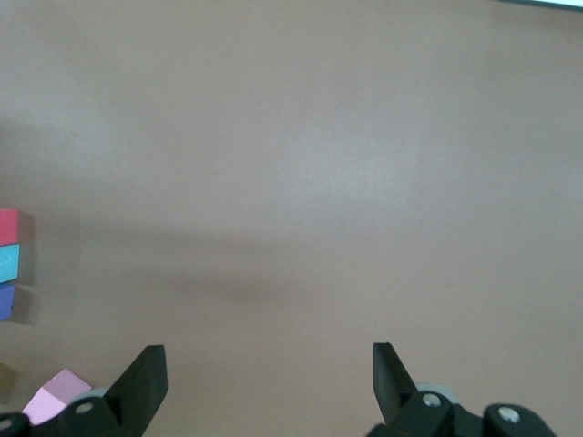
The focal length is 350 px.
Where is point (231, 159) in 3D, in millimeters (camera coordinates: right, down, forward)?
(-107, -104, 611)

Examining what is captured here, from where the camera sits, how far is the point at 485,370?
2.078 ft

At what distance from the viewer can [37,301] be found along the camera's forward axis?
0.625 meters

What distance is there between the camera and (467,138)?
608 mm

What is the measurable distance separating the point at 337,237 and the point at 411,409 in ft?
1.706

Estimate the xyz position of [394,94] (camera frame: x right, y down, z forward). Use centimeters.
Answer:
(17.4, -21.6, 60.3)

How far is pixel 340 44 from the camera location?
59.8 centimetres

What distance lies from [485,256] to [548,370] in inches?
9.54

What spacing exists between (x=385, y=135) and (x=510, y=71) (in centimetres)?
24.1

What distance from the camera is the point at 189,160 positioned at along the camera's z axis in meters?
0.610

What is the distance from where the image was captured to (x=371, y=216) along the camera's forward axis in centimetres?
61.7

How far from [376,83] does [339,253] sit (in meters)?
0.301

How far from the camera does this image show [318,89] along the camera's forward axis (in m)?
0.603

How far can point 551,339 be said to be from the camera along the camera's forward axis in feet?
2.066

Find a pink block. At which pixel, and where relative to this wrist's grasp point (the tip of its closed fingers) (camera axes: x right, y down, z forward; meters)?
(57, 391), offset (-0.379, 0.225, 0.414)
